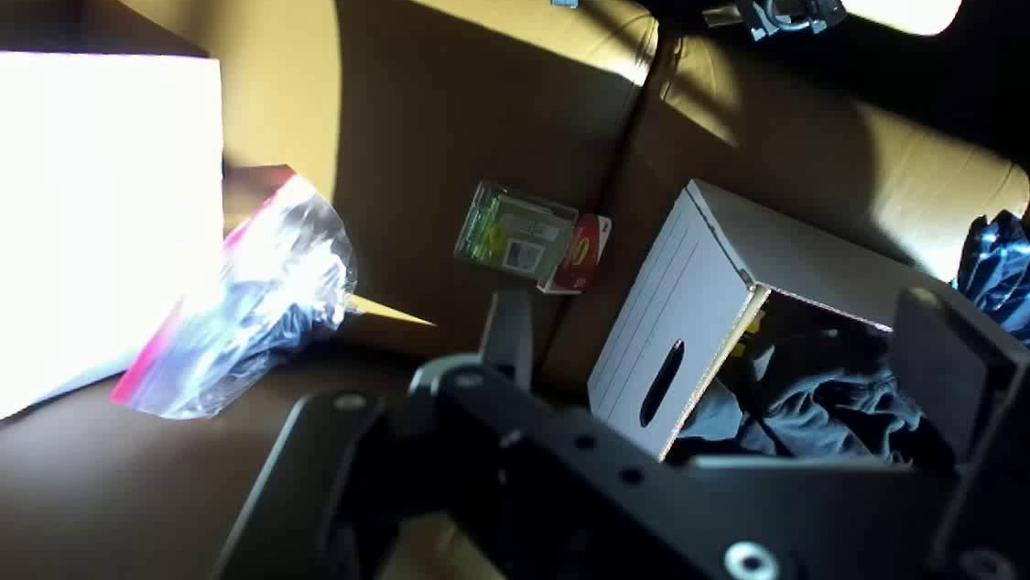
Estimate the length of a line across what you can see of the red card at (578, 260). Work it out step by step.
True span ≈ 10.7 cm
Edges: (565, 292), (599, 215)
Apparent span = √((599 − 565)² + (292 − 215)²) = 84 px
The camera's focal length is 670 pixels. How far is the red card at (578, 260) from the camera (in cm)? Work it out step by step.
Depth = focal length × true span ÷ apparent span = 670 × 10.7 ÷ 84 = 85.3 cm
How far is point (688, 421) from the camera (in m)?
0.657
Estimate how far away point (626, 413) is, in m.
0.759
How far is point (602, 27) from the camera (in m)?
0.750
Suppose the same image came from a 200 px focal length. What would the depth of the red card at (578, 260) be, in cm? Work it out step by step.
Depth = focal length × true span ÷ apparent span = 200 × 10.7 ÷ 84 = 25.5 cm
